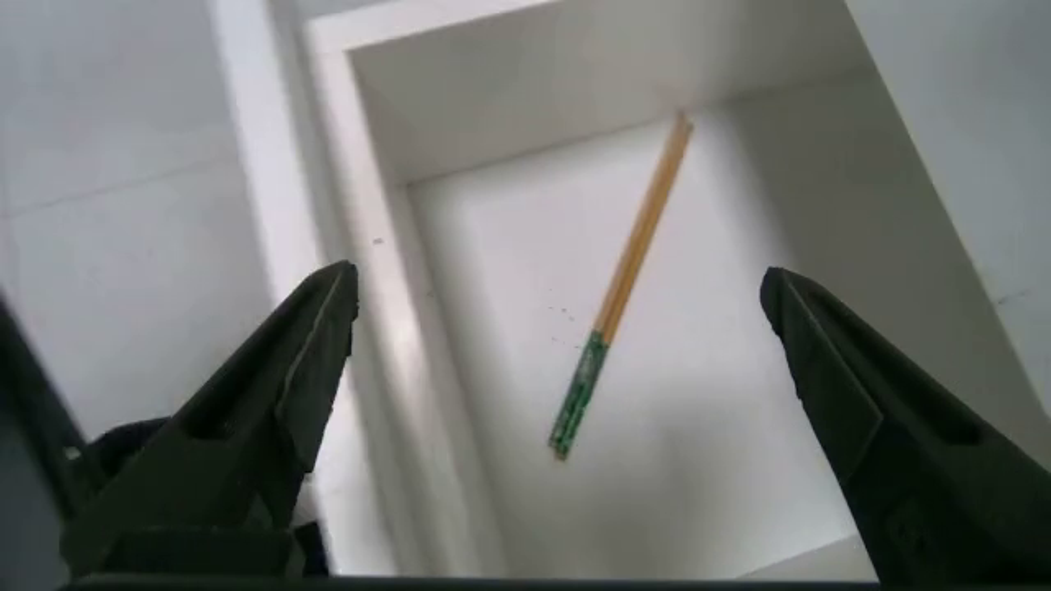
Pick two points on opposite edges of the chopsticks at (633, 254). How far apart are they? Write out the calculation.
Physical span ≈ 24.6 cm
Endpoints: (555, 454), (687, 118)
Span in pixels = √((687 − 555)² + (454 − 118)²) = 361 px
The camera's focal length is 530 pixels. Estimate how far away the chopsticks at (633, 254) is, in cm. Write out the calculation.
Distance from the camera = focal length × physical span ÷ span in pixels = 530 × 24.6 ÷ 361 = 36.1 cm
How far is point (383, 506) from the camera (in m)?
0.152
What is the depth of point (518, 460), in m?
0.324
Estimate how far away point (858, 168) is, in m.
0.362
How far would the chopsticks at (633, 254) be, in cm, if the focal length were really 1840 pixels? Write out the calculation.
Distance from the camera = focal length × physical span ÷ span in pixels = 1840 × 24.6 ÷ 361 = 125.4 cm
